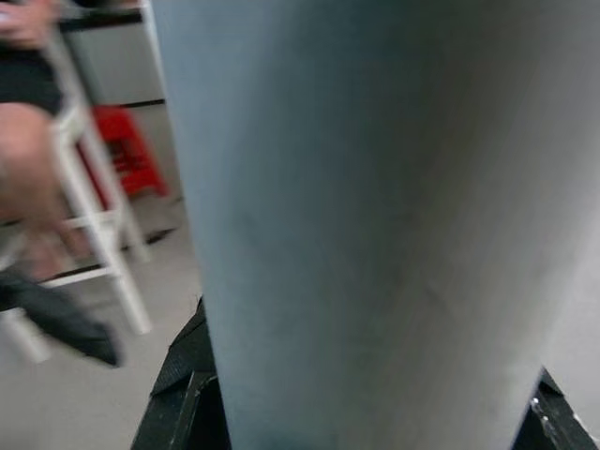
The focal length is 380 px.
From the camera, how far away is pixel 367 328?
0.164ft

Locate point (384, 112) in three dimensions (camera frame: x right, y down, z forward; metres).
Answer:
(0.009, -0.011, 0.039)

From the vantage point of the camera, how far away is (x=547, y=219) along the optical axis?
1.74 inches

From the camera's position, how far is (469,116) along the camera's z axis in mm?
39

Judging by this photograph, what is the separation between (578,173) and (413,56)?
0.023 m

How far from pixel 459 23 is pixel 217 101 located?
0.088 feet

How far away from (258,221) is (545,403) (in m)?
0.056

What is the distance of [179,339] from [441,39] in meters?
0.065

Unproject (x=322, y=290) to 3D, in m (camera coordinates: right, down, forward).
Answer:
(0.003, 0.009, 0.049)

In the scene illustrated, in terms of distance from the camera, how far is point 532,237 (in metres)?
0.045

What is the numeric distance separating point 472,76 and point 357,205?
1.7cm

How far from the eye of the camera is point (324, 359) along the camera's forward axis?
53 mm

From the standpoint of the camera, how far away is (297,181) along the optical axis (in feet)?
0.144

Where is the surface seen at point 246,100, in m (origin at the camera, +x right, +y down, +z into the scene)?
(-0.006, -0.013, 0.043)

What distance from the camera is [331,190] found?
43mm

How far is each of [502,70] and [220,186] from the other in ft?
0.112

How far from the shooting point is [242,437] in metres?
0.061

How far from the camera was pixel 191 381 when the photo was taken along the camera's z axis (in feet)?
0.201
